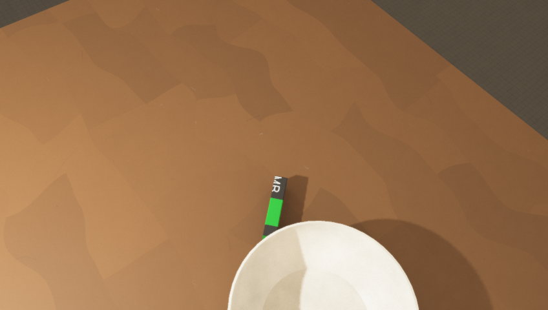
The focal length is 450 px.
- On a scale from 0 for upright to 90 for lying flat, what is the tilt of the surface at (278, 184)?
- 89 degrees
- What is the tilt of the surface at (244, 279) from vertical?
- 22 degrees
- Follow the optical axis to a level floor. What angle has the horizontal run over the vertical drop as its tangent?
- 32 degrees
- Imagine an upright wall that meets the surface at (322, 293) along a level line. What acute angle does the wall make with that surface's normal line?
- 0 degrees
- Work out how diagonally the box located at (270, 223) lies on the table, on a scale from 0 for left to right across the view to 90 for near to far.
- 79 degrees
